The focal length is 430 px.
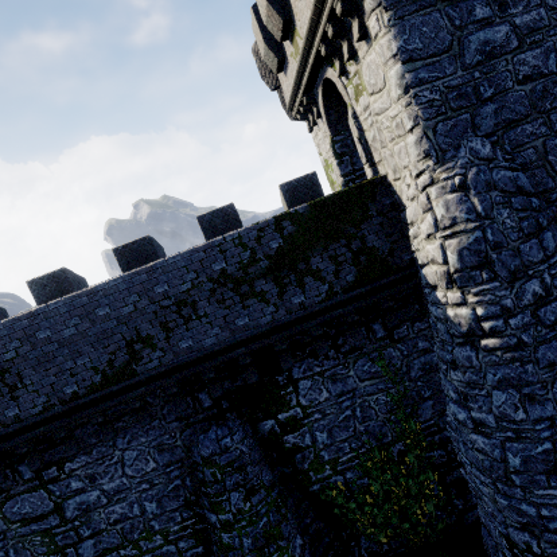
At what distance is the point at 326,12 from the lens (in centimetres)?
929

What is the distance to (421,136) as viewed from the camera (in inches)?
322

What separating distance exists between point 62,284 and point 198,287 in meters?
6.60

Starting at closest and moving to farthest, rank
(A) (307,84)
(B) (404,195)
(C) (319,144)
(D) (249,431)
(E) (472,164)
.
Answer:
(E) (472,164) → (B) (404,195) → (D) (249,431) → (A) (307,84) → (C) (319,144)

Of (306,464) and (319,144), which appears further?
(319,144)

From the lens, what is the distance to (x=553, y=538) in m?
8.16

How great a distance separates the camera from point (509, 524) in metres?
8.95

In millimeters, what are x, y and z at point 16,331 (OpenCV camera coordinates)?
(-6241, 1295, 10544)

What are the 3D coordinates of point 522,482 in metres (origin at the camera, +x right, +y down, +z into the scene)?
(4.82, 4.03, 8.17)

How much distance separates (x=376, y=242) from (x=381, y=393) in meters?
4.20

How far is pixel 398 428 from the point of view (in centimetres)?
1168

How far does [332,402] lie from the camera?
38.2 ft

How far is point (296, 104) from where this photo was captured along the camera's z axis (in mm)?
15766

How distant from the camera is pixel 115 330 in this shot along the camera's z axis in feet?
35.0

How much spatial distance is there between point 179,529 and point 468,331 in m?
9.39

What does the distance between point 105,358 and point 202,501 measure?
471cm

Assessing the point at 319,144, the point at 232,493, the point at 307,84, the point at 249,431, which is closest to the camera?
the point at 232,493

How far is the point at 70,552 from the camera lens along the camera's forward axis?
1167cm

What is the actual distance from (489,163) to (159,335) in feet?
27.0

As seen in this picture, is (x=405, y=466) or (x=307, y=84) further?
(x=307, y=84)

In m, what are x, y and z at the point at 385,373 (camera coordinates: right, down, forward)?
(2.94, 2.61, 11.57)

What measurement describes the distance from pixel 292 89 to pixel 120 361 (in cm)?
1048

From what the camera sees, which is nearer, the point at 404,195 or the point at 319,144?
the point at 404,195
